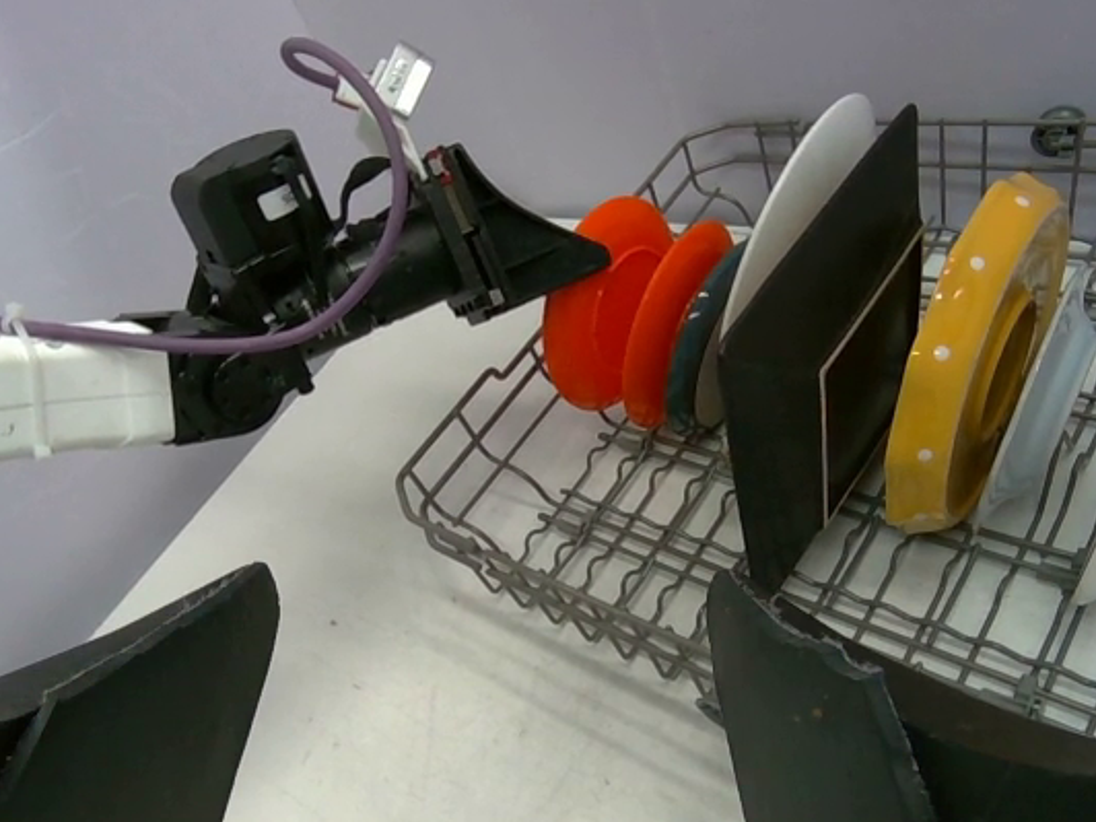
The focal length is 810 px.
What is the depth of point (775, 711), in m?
0.112
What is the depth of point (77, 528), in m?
0.768
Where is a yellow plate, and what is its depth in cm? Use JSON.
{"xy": [977, 388], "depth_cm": 38.0}
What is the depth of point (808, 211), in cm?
45.6
